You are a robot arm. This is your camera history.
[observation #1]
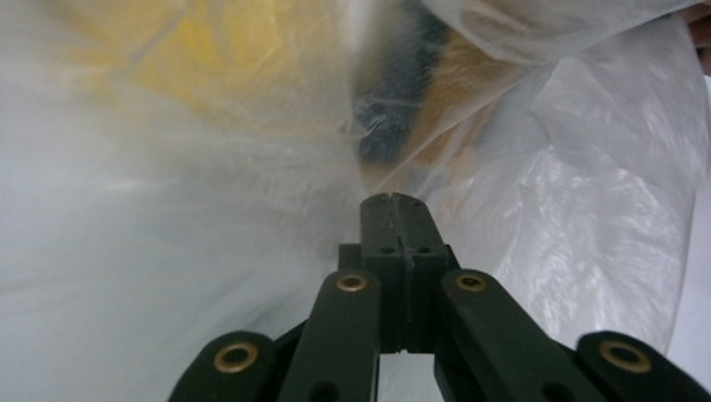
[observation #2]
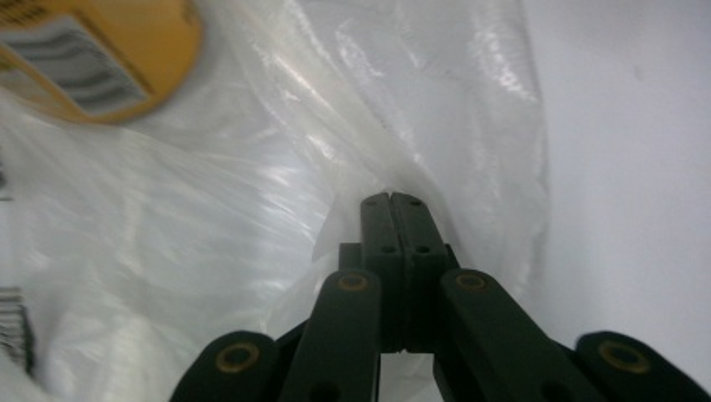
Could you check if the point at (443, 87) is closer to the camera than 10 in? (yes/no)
Yes.

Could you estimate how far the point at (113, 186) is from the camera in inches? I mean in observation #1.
About 4.4 in.

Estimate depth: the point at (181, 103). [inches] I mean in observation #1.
About 4.6 in.

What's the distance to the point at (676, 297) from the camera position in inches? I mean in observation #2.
About 4.5 in.

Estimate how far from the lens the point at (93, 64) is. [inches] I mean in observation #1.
About 4.3 in.

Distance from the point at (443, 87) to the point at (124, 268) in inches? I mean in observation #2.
About 4.6 in.

